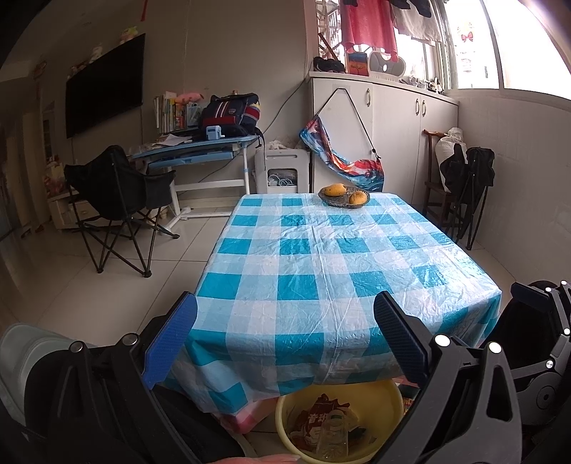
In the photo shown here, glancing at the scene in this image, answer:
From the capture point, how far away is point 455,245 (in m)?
0.360

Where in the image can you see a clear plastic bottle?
[332,437]

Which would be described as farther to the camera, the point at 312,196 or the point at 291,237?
the point at 312,196

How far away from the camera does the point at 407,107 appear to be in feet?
3.883

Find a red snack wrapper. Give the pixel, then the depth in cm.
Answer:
(318, 416), 37.2 cm

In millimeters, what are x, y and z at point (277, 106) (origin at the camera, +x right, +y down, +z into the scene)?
(-44, -916, 1422)

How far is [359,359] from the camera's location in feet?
0.764

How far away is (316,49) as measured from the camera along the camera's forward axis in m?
1.323

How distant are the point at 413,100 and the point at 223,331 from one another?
170.8cm

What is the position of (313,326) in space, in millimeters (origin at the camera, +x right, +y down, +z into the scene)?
(34, 109, 235)

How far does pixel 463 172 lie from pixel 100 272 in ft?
7.262

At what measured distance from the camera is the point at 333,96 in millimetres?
1185

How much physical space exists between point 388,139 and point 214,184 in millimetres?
1269

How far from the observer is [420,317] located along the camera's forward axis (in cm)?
22.4

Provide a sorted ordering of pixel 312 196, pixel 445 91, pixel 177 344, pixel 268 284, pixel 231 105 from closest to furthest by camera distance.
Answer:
pixel 177 344
pixel 268 284
pixel 312 196
pixel 231 105
pixel 445 91

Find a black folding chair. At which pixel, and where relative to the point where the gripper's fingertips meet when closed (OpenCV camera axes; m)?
(114, 200), offset (-0.788, -0.182, 0.665)

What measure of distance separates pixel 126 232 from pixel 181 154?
0.791 meters

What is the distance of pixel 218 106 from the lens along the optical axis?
42.95 inches

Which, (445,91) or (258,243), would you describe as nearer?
(258,243)

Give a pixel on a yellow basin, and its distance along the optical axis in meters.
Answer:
[382,396], 0.331 meters

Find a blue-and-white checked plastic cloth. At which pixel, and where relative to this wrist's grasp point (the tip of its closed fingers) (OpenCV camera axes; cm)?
(321, 257), offset (6.4, 0.8, 23.7)

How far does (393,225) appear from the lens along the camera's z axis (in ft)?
1.512
